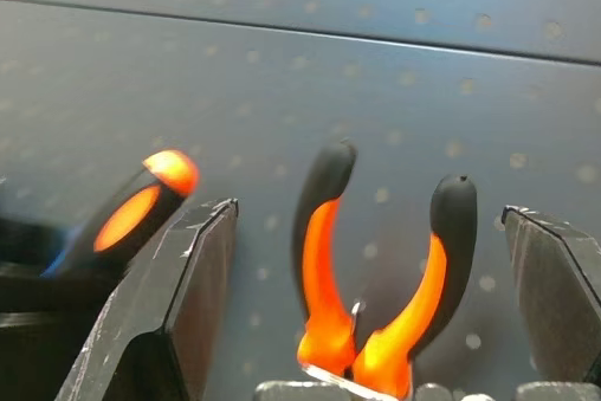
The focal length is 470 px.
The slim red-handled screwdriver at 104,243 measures two centimetres across.
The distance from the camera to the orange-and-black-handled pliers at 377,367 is seventeen centimetres.
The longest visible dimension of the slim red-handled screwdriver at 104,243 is six centimetres.
